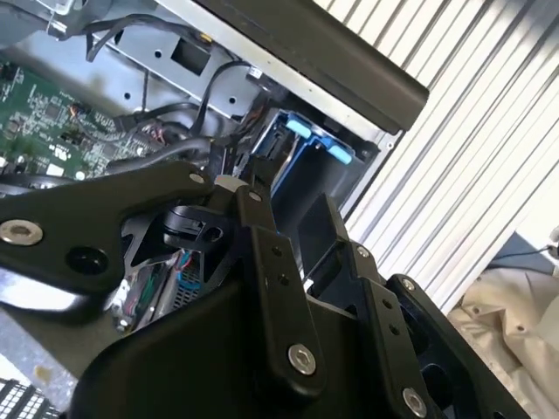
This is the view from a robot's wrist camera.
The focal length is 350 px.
### hey which is further back, the surface at x=279, y=114 or the surface at x=174, y=352
Answer in a sentence.
The farther one is the surface at x=279, y=114.

### how far behind the surface at x=227, y=310, depth-wise, is the surface at x=534, y=174 in mm? Answer in a sentence.
The surface at x=534, y=174 sits 353 millimeters further back.

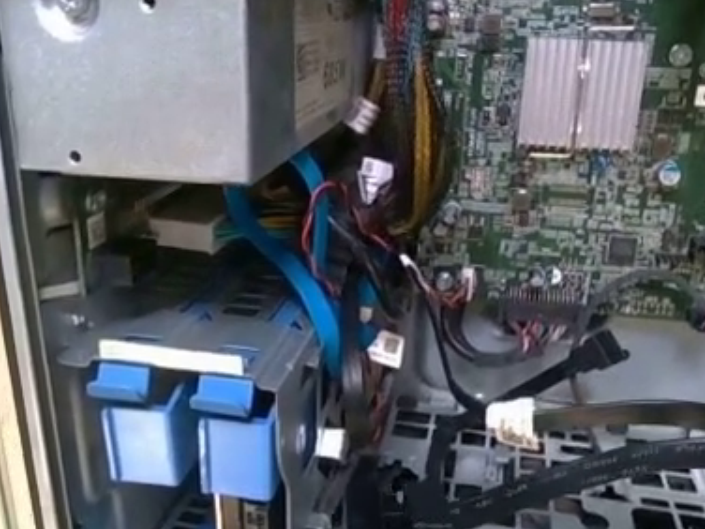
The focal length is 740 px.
### hey which is further back, the surface at x=524, y=85 or the surface at x=94, y=27
Answer in a sentence.
The farther one is the surface at x=524, y=85.

### how far behind the surface at x=280, y=45, depth-wise, is the surface at x=510, y=394 in mm? Answer in a sentence.
The surface at x=510, y=394 sits 143 millimeters further back.

